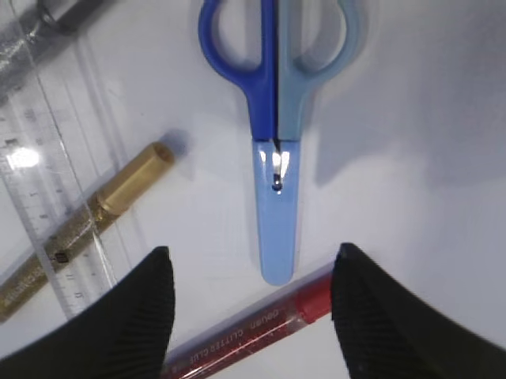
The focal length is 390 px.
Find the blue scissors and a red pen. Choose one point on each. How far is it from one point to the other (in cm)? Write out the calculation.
Blue scissors: pixel (277, 88), depth ~ 13.8 cm
Red pen: pixel (290, 313), depth ~ 17.2 cm
Offset in the image plane ~ 9.3 cm
Depth offset = 17.2 - 13.8 = 3.4 cm
Distance = sqrt(offset in the image plane**2 + depth offset**2) = sqrt(9.3**2 + 3.4**2) = 9.9 cm
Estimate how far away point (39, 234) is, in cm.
16.3
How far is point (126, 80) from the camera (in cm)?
14.6
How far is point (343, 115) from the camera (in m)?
0.144
